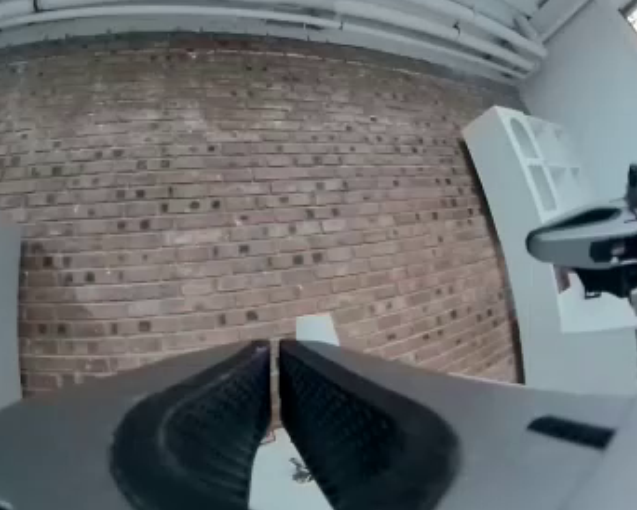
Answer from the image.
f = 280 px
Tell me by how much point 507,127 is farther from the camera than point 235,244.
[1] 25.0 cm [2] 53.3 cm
[1] 25.0 cm
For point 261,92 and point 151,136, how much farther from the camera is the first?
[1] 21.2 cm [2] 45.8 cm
[1] 21.2 cm
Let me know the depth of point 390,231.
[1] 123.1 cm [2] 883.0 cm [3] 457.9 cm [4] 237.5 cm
[1] 123.1 cm
